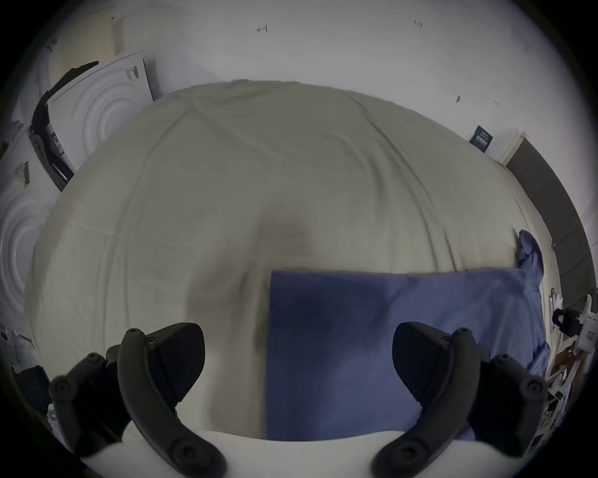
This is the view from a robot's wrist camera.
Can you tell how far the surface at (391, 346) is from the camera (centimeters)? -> 11.9 cm or so.
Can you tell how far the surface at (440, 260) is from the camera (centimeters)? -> It's roughly 16.4 cm from the lens.
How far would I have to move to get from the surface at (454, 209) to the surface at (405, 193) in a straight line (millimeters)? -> approx 112 mm
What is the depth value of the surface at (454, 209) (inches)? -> Roughly 8.5 in from the viewpoint.
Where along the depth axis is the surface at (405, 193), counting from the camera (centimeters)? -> That's 20.8 cm.
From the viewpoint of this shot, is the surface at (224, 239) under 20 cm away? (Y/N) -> Y
